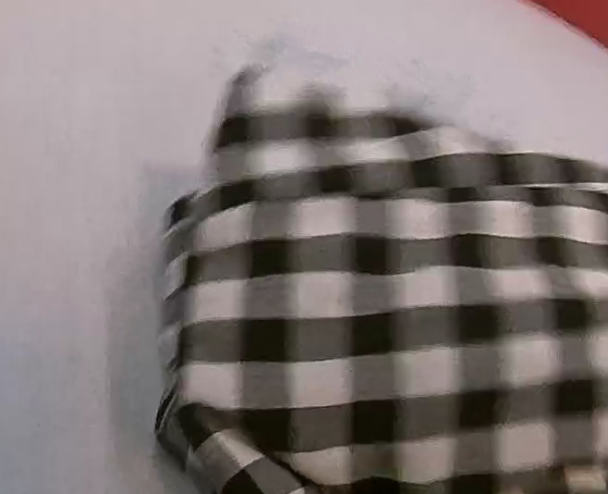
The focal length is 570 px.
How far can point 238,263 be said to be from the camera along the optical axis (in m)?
0.142

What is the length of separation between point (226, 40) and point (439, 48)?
155mm

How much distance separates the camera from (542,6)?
53.8cm

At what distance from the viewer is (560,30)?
1.701 ft

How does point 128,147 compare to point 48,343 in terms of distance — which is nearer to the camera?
point 48,343

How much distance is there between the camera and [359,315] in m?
0.132

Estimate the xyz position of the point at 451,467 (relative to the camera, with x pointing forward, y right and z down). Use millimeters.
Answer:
(117, 33, 48)

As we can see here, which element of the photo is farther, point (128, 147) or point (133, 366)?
point (128, 147)

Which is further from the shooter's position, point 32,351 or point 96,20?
point 96,20

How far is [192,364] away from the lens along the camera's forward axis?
0.415ft

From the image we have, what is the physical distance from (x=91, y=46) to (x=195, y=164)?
0.326ft

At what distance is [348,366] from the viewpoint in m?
0.125

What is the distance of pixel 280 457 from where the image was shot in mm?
116

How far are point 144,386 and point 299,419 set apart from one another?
5.9cm

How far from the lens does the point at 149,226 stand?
0.641 ft

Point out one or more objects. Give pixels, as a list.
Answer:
- black-and-white checked garment (451,317)

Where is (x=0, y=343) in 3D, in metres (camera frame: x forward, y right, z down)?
(0.150, -0.090, 0.025)
